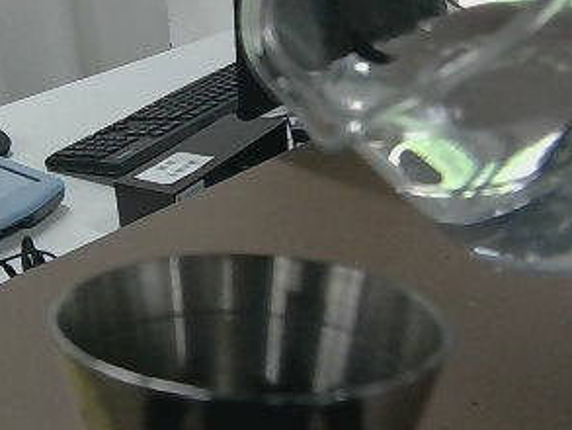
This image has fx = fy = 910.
is the camera less than 3 inches away from the surface at (x=377, y=129)
Return JSON.
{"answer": false}
I need to know: is the surface at (x=88, y=294) over 3 inches from the camera? Return JSON.
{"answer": true}
Order the surface at (x=313, y=409) and the surface at (x=246, y=344) by distance to the camera: which is closest? Return JSON.
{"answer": "surface at (x=313, y=409)"}
